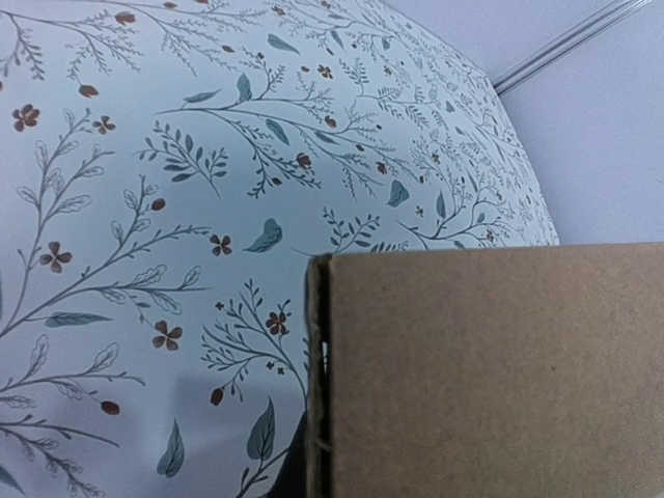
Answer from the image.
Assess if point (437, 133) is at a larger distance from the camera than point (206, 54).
Yes.
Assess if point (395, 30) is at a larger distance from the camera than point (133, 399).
Yes.
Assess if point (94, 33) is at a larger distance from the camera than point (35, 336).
Yes.
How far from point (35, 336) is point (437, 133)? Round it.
39 centimeters.
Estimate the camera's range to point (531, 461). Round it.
5 centimeters.
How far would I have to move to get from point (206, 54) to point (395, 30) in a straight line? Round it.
33 centimeters.
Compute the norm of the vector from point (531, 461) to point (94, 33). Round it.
28 centimeters.
